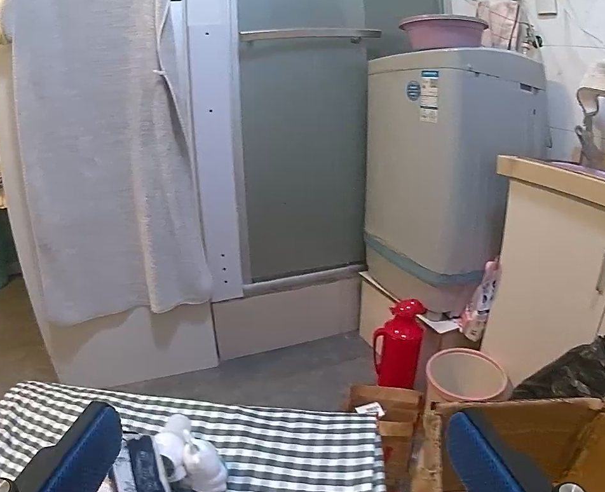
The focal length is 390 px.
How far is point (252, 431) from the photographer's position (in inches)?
17.27

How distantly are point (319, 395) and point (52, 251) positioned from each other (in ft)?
3.186

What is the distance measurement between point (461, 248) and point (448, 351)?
0.987ft

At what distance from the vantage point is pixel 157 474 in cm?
31.3

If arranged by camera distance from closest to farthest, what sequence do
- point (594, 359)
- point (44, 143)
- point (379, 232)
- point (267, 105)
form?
point (594, 359) < point (44, 143) < point (267, 105) < point (379, 232)

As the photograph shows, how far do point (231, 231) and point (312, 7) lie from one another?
84.0 cm

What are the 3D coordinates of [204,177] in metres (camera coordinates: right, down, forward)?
(-0.306, -0.221, 1.211)

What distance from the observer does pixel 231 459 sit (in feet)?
1.303

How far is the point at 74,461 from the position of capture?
71mm

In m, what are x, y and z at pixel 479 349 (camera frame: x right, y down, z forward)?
(0.556, 0.309, 1.108)

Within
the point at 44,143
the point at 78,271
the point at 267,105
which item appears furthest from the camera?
the point at 267,105

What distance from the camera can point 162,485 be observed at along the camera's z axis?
12.14 inches

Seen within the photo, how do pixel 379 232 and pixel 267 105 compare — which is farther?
pixel 379 232

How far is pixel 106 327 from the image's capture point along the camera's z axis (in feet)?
3.881

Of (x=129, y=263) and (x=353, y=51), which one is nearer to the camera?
(x=129, y=263)

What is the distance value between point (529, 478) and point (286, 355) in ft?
4.767

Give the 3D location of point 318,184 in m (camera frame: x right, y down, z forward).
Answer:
(0.055, -0.219, 1.376)

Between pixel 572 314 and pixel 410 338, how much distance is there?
1.522 feet

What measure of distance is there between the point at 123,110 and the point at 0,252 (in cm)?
202.2

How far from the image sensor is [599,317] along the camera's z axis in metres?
0.678

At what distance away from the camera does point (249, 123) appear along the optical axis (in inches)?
48.44

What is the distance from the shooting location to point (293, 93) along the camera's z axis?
1251 mm

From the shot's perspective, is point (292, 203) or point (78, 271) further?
point (292, 203)
